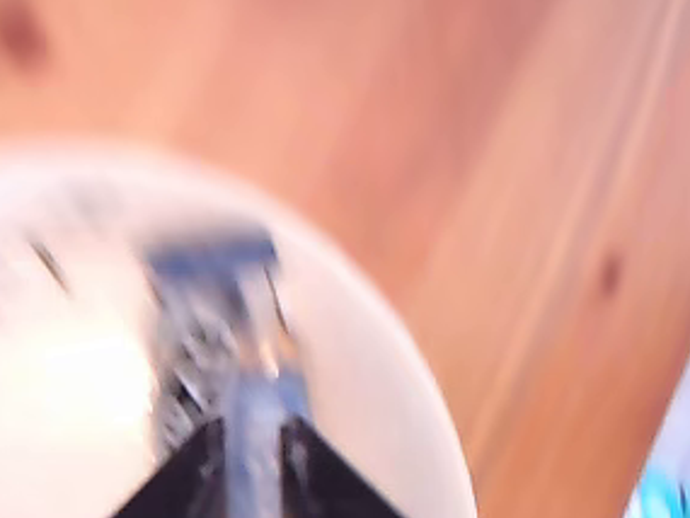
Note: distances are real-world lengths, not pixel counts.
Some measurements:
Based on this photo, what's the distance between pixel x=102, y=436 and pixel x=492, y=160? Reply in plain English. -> Between pixel x=102, y=436 and pixel x=492, y=160, the distance is 132 millimeters.
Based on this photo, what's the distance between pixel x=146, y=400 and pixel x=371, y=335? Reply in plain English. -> Between pixel x=146, y=400 and pixel x=371, y=335, the distance is 57 millimeters.
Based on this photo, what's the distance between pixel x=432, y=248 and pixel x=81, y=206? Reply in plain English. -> Between pixel x=432, y=248 and pixel x=81, y=206, the distance is 99 millimeters.
